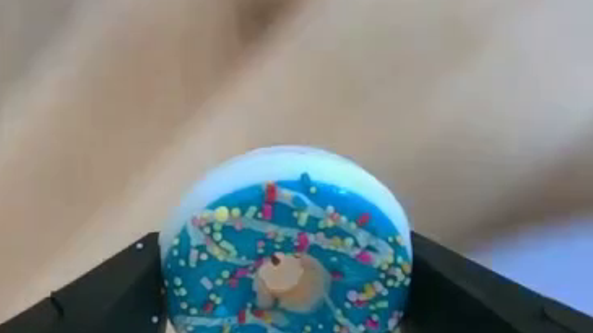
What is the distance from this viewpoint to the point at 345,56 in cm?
14.9

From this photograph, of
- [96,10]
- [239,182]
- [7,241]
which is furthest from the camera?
[7,241]

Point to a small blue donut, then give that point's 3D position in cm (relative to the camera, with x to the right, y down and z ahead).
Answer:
(285, 272), at (-0.2, 1.8, 9.1)

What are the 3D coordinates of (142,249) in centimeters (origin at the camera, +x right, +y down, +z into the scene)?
(-2.7, 1.5, 9.1)

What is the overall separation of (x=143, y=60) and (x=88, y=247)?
6.5cm

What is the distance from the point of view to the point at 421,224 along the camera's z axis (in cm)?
17.2

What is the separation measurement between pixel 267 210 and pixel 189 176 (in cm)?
7.9

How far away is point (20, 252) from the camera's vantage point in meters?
0.163

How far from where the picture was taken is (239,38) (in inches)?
5.67

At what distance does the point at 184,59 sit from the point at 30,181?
0.062 meters

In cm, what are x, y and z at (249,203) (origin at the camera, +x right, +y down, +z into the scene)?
(-0.8, 0.6, 8.3)

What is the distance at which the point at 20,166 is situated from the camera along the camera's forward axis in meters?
0.152

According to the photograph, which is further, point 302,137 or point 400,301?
point 302,137

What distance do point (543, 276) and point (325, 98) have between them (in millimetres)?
86

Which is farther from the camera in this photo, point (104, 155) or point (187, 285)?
point (104, 155)

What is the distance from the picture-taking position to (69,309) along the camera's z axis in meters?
0.067

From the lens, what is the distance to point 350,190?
0.085 meters

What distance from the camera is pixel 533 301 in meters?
0.077
